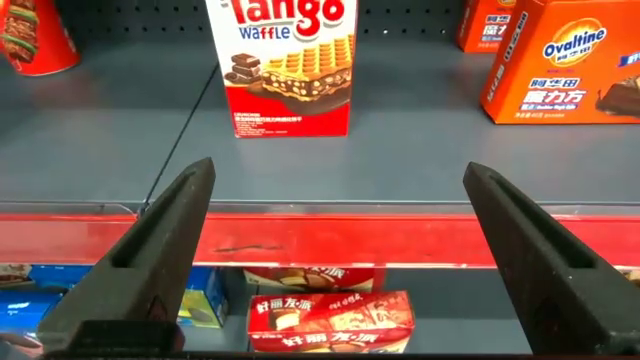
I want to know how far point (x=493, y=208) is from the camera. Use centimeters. approximately 10.5 cm
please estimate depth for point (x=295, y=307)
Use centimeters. approximately 50.5 cm
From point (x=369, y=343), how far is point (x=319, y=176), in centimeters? approximately 36.0 cm
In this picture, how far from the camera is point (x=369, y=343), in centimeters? approximately 49.5 cm
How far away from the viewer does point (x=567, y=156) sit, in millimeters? approximately 261 mm
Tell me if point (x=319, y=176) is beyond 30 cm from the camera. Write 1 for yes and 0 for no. 0
